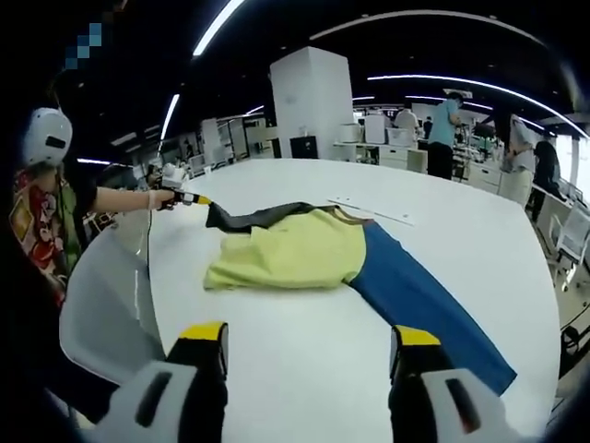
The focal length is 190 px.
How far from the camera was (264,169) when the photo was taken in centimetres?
130.1

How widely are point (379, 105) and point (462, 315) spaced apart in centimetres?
626.4

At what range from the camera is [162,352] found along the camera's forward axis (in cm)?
19.8

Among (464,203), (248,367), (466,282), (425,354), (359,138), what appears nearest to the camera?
(425,354)

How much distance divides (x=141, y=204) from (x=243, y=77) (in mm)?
4628

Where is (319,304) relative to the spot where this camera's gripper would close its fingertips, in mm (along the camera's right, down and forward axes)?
(8, 46, 149)

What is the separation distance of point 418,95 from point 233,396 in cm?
654.8

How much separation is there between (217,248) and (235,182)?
2.413 feet

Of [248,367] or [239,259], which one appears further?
[239,259]

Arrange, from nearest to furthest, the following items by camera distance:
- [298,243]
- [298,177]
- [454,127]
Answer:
[298,243], [298,177], [454,127]

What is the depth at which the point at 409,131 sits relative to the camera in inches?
72.95

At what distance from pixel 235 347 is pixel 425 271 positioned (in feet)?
1.081

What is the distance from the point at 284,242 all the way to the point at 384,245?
0.214 meters

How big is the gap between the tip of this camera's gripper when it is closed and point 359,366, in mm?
122

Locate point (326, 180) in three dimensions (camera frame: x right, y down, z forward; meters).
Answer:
(0.093, -0.249, 0.849)

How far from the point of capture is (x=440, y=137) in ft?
4.482

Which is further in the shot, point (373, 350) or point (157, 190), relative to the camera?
point (157, 190)

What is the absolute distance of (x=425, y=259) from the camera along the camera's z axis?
0.324 metres

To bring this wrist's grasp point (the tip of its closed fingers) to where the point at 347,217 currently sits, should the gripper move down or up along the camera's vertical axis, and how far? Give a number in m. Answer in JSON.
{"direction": "up", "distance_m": 0.103}

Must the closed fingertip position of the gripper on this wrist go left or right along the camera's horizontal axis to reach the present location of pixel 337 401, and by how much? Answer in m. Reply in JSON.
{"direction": "right", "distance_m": 0.022}

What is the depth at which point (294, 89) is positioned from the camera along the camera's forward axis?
2.457m

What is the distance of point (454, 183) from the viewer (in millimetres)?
730

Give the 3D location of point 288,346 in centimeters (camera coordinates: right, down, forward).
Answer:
(-2.3, 14.1, 21.9)

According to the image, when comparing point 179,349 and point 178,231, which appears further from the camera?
point 178,231

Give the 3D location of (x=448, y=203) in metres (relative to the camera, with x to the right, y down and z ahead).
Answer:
(0.491, -0.112, 0.535)

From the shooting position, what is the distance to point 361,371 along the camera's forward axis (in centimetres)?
17.7

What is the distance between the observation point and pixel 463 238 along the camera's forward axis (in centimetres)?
35.8
